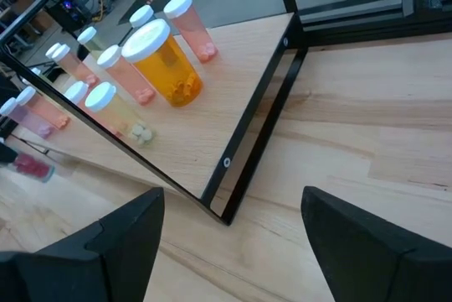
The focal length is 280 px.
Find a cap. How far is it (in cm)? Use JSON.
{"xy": [147, 40], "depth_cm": 19.3}
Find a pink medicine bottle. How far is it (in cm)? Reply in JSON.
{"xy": [181, 13], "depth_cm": 21.6}
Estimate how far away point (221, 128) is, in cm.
18.9
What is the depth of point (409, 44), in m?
0.224
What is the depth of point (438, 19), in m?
0.209
